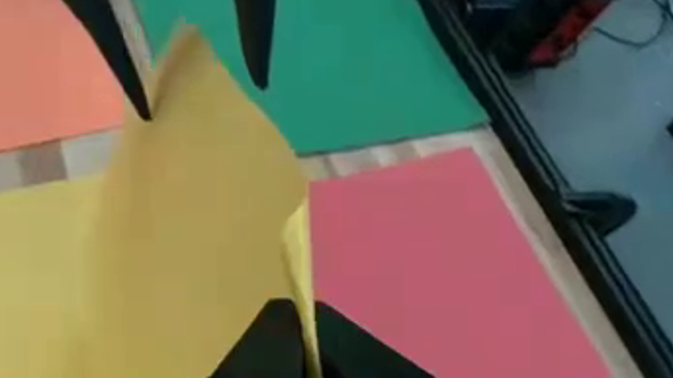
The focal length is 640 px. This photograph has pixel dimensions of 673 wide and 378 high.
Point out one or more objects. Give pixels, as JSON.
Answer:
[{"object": "lifted yellow sheet", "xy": [200, 179]}]

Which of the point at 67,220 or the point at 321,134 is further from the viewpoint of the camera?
the point at 321,134

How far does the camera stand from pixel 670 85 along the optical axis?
2329mm

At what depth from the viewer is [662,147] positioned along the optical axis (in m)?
2.128

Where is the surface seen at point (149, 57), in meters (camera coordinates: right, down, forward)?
(-0.165, -0.115, 0.546)

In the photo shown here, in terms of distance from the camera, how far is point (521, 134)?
2.110ft

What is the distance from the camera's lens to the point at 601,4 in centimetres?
195.4

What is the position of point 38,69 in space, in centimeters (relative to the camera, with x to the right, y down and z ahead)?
(-24.5, -9.9, 49.8)

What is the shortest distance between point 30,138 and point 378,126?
0.999 feet

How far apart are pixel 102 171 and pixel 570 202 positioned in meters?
0.412

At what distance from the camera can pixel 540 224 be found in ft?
1.994

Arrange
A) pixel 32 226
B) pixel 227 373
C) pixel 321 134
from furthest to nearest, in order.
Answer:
pixel 321 134 > pixel 32 226 > pixel 227 373

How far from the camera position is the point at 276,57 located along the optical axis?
601 millimetres

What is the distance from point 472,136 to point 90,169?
36.1cm

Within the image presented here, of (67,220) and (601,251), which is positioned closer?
(67,220)

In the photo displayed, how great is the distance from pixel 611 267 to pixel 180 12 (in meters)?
0.449

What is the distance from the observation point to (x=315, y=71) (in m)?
0.608

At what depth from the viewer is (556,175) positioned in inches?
24.72
